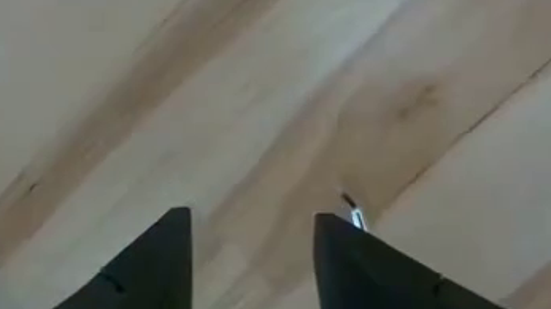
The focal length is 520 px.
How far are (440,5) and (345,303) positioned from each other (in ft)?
0.30

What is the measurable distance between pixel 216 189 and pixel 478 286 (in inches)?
3.28

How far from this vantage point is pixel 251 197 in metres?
0.15

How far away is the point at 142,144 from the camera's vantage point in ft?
0.50

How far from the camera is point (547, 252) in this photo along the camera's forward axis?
160 mm

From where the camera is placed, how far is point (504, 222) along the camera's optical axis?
6.22 inches

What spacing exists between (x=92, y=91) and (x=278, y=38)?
0.06 meters

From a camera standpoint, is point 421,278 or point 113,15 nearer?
point 421,278

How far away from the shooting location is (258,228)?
15.8 cm

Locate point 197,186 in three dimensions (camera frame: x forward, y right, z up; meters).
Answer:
(0.155, -0.024, -0.010)

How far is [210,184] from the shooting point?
155 millimetres

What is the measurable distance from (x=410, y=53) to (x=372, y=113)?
19 millimetres

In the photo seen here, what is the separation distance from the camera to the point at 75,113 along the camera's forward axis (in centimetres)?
15.0

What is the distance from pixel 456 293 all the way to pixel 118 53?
0.368 ft

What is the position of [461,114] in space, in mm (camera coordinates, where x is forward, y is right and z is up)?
(152, 51, 11)

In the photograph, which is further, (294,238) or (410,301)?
(294,238)

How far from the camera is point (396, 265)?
83 mm

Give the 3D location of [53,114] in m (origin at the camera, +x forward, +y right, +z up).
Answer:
(0.150, -0.068, 0.012)

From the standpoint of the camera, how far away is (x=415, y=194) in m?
0.16

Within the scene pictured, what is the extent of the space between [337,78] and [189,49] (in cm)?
4.3
